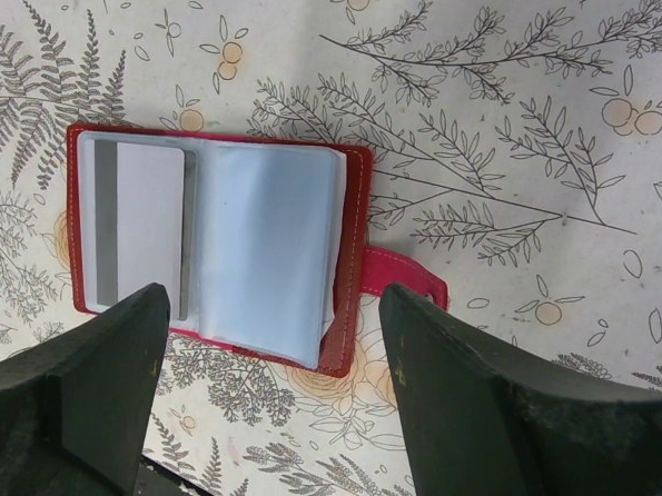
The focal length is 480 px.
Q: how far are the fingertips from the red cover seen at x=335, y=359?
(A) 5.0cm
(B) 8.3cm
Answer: B
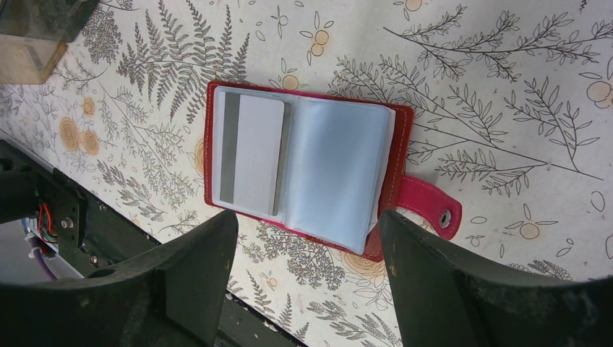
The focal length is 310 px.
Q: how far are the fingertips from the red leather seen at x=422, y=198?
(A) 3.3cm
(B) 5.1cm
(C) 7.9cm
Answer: C
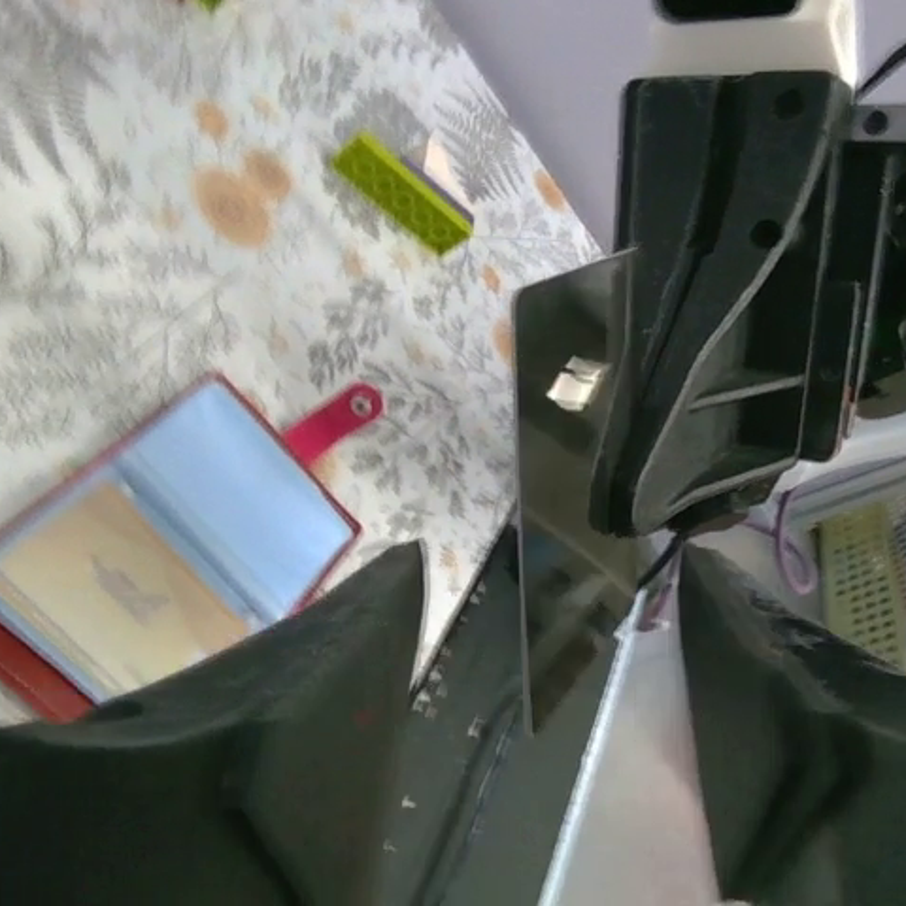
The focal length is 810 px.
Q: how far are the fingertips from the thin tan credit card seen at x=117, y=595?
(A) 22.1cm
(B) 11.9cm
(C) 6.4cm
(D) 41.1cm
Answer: A
